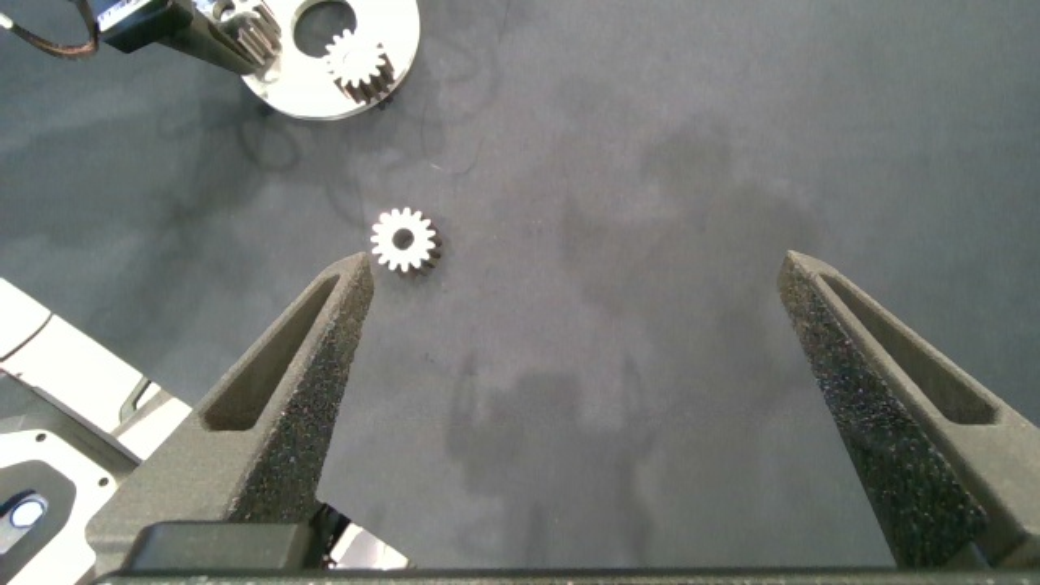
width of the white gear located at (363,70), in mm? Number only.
40
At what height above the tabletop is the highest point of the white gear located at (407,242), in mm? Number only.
24
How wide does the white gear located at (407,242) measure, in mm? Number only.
44
